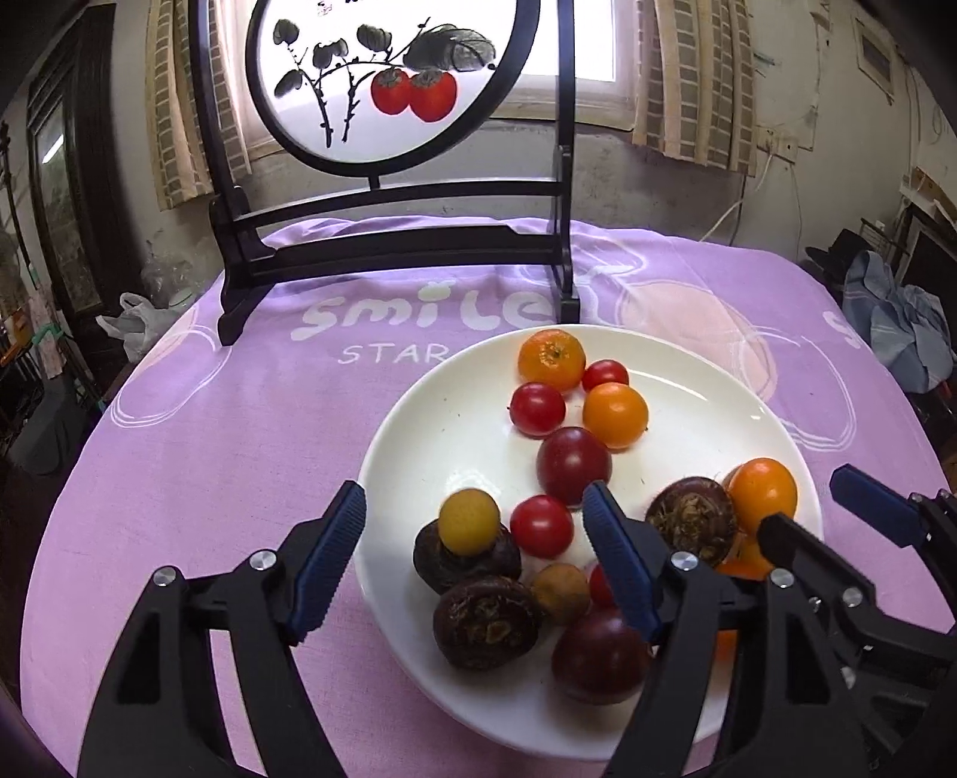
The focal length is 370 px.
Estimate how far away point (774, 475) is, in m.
0.115
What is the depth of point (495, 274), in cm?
35.4
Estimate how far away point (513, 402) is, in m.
0.210
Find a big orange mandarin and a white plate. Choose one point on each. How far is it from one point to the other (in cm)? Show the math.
Big orange mandarin: pixel (553, 355), depth ≈ 22.0 cm
White plate: pixel (450, 435), depth ≈ 21.7 cm
Gap across the image ≈ 7.9 cm
Depth gap = 22.0 - 21.7 = 0.3 cm
Straight-line distance = √(gap across the image² + depth gap²) = √(7.9² + 0.3²) = 7.9 cm
